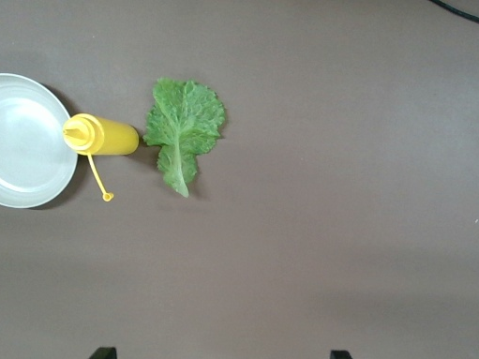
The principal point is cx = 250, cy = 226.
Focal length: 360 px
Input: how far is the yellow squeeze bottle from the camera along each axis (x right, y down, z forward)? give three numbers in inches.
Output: [-7.2, -4.1, 16.4]
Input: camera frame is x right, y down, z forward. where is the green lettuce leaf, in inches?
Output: [-3.7, -6.4, 21.2]
